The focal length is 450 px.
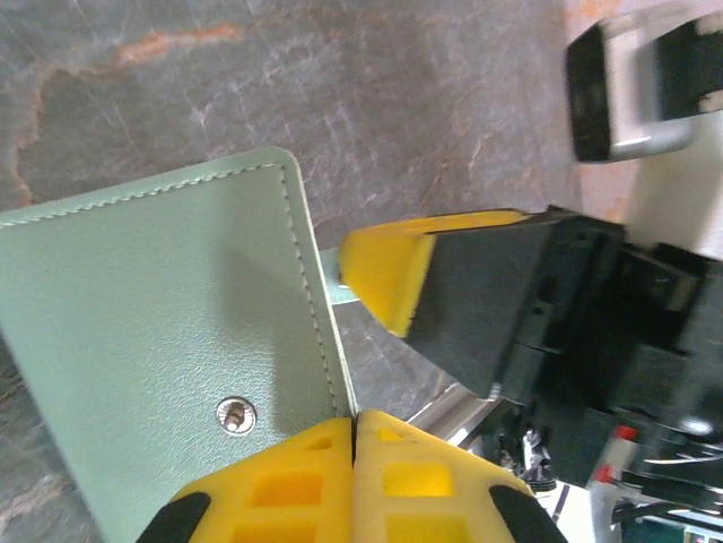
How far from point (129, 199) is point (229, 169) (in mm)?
24

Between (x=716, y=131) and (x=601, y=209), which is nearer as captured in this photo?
(x=716, y=131)

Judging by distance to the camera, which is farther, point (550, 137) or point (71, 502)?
point (550, 137)

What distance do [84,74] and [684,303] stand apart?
0.17 metres

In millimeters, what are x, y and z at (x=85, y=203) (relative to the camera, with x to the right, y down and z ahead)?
(-59, -15, 96)

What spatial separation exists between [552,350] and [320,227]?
109 millimetres

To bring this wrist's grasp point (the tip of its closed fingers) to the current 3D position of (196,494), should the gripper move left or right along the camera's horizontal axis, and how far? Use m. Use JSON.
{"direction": "left", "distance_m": 0.024}

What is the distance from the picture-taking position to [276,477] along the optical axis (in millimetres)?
71

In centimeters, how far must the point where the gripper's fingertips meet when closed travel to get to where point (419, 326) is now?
5.0

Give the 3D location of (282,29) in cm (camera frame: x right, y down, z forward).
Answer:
(-3.1, -10.3, 18.7)

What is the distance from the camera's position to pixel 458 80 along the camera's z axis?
12.29 inches

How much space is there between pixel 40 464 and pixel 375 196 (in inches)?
6.84

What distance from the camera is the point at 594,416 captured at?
11.4cm

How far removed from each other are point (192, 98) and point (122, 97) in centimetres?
2.4

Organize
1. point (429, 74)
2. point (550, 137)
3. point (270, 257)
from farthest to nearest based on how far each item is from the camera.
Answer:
point (550, 137), point (429, 74), point (270, 257)

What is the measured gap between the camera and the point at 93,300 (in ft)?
0.33

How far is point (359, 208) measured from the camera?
0.727ft

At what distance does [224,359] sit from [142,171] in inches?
2.97

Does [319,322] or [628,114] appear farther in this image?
[628,114]

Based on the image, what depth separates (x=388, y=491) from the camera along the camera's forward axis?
0.224 ft

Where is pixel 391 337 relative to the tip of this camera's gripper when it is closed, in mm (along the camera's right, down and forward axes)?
(18, 0, 142)

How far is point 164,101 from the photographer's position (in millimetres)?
145

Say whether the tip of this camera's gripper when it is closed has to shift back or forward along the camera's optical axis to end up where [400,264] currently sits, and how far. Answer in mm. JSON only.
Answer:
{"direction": "forward", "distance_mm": 42}

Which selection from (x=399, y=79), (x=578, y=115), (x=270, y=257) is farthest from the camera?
(x=399, y=79)

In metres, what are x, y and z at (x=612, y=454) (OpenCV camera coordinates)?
(0.069, 0.049, 0.118)

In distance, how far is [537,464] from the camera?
37.1 cm

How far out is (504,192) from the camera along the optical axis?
0.37 metres
